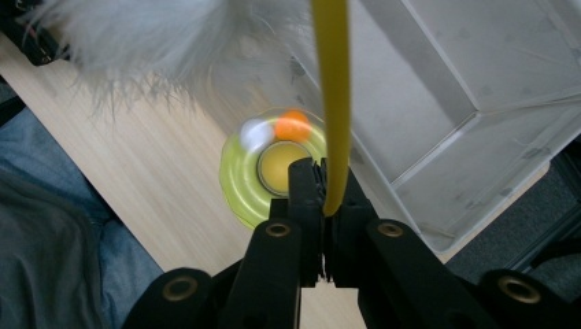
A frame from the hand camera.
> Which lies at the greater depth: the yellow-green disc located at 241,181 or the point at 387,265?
The yellow-green disc located at 241,181 lies farther out.
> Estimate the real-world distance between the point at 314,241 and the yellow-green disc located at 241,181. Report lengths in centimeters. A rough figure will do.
Just about 9 cm.
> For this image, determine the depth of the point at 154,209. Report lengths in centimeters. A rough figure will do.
It's roughly 43 cm from the lens.
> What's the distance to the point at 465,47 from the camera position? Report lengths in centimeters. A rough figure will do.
Roughly 44 cm from the viewpoint.
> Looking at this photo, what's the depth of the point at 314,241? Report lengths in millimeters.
Looks like 83 mm.
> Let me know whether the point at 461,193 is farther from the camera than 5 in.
Yes
